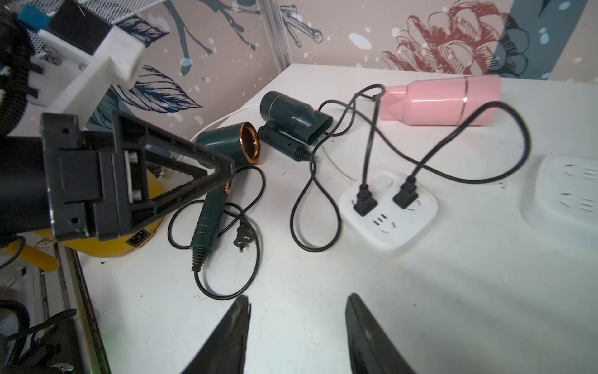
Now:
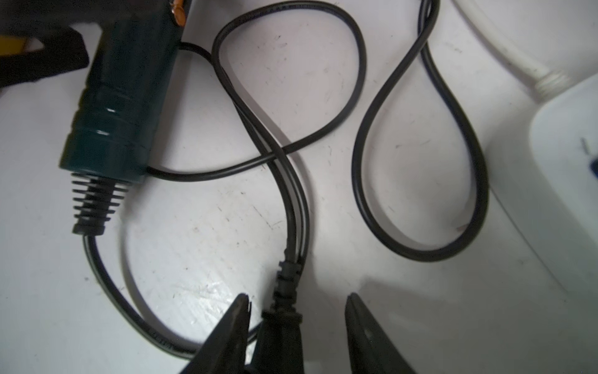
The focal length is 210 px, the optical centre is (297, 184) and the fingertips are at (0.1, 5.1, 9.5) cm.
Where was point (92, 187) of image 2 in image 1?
[199, 252]
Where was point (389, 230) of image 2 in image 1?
[307, 245]
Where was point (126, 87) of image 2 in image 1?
[210, 216]
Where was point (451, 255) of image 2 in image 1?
[327, 246]
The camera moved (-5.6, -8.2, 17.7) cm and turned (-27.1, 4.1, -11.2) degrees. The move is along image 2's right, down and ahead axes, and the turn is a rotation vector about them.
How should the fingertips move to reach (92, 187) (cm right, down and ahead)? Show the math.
In image 1: (199, 252)
Lens distortion: small
Corrected for the turn = (199, 252) rotated by (27.1, -4.1, 11.2) degrees = (180, 129)
Shift in x = 180 - 92 = 88 px
Pixels from centre = 180 - 297 = -117 px
Depth = (focal length * move right - pixels from centre * move ahead) / shift = (210 * (-5.6) - (-117) * 17.7) / 88 = (-1176 - (-2070.9)) / 88 = 894.9 / 88 = 10.2 cm
Right of the camera = (x - centre x) * depth / focal length = (92 - 297) * 10.2 / 210 = -10.0 cm
Down from the camera = (y - centre y) * depth / focal length = (187 - 184) * 10.2 / 210 = 0.1 cm
From the fingertips = (right, down, depth) - fingertips = (-10.0, 0.1, 10.2) - (0.1, 5.1, 9.5) = (-10.1, -5.0, 0.7) cm
If I closed now, would that point be between the fingertips? no
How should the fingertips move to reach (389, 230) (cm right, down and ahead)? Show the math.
In image 1: (307, 245)
Lens distortion: small
Corrected for the turn = (307, 245) rotated by (27.1, -4.1, 11.2) degrees = (290, 143)
Shift in x = 290 - 389 = -99 px
Pixels from centre = 290 - 297 = -7 px
Depth = (focal length * move right - pixels from centre * move ahead) / shift = (210 * (-5.6) - (-7) * 17.7) / (-99) = (-1176 - (-123.9)) / (-99) = -1052.1 / (-99) = 10.6 cm
Right of the camera = (x - centre x) * depth / focal length = (389 - 297) * 10.6 / 210 = 4.6 cm
Down from the camera = (y - centre y) * depth / focal length = (230 - 184) * 10.6 / 210 = 2.3 cm
From the fingertips = (right, down, depth) - fingertips = (4.6, 2.3, 10.6) - (0.1, 5.1, 9.5) = (4.5, -2.8, 1.1) cm
If I closed now, would that point be between the fingertips? no
